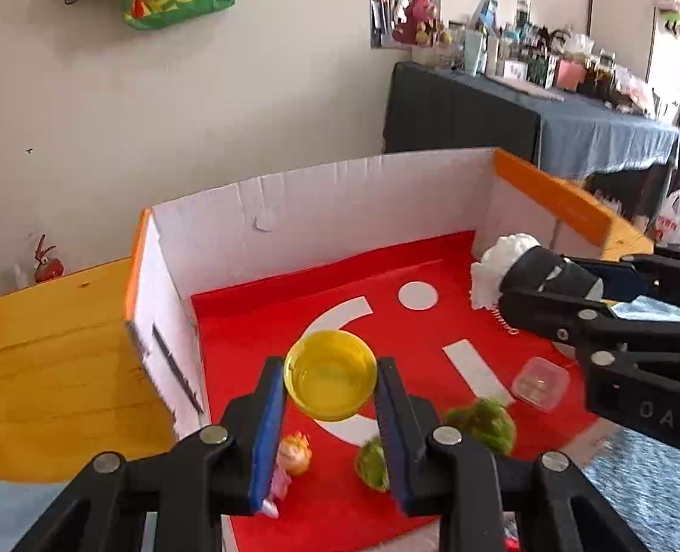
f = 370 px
- From this vantage point, how far off is the spot at pixel column 344, row 18? Answer in mm. A rough figure will do. Answer in a sentence.
- By my estimate, the spot at pixel column 344, row 18 is 946 mm from the camera.
- Pick the farther one: the spot at pixel column 33, row 147 or the spot at pixel column 556, row 8. Answer in a sentence.
- Of the spot at pixel column 33, row 147 and the spot at pixel column 556, row 8, the more remote from the camera is the spot at pixel column 556, row 8.
- Tell me the distance between the spot at pixel column 344, row 18 and the spot at pixel column 93, row 186. Answer in mm. A rough figure will do. Answer in a sentence.
- The estimated distance from the spot at pixel column 93, row 186 to the spot at pixel column 344, row 18 is 976 mm.
- What depth does the camera see the spot at pixel column 93, row 186 at? Answer in mm. A rough figure will do. Answer in a sentence.
- The depth at the spot at pixel column 93, row 186 is 971 mm.
- For this image, determine the depth of the spot at pixel column 471, row 464. Answer in mm. A rough figure will do. Answer in a sentence.
- Relative to the camera, the spot at pixel column 471, row 464 sits at a depth of 68 mm.
- Distance of the spot at pixel column 444, row 157 from the lens? Answer in mm. A rough figure will do. Answer in a sentence.
- In camera coordinates, the spot at pixel column 444, row 157 has a depth of 248 mm.
- the spot at pixel column 364, row 461 further than 400 mm from cam
(yes/no)
- No.
